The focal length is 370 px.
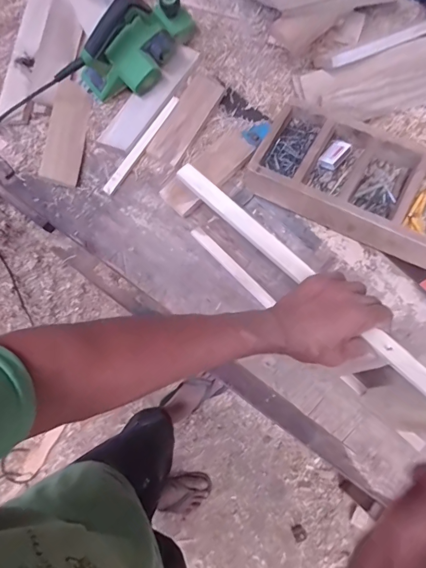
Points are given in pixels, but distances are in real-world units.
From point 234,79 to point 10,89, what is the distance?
19.60 inches

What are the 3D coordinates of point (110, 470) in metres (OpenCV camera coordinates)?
(-0.176, 0.320, 0.638)

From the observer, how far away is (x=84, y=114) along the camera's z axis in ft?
2.686

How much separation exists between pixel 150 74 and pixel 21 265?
0.738 m

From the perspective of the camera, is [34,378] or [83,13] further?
[83,13]

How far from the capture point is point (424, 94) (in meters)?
0.746

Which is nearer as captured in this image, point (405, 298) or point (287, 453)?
point (405, 298)

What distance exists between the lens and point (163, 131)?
0.803 meters

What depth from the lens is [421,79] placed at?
732mm

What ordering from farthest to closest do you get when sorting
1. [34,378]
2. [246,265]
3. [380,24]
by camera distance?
[380,24] > [246,265] > [34,378]

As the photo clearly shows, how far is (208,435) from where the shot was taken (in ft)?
4.444

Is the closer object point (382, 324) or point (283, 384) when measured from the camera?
point (382, 324)

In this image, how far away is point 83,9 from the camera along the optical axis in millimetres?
863

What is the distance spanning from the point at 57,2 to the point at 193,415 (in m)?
1.273

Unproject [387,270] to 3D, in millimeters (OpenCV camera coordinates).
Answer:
(331, -25, 705)

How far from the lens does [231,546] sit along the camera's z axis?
1.260 meters

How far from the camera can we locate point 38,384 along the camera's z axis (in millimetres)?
261

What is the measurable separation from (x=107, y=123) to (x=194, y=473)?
44.96 inches

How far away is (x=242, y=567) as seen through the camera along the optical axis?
4.083 ft

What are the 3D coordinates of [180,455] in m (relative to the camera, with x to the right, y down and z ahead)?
(-0.116, 0.615, 1.337)

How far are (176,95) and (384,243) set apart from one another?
1.774ft

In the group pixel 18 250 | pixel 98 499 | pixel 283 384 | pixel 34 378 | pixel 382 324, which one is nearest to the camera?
pixel 34 378

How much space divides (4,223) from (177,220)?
649 mm
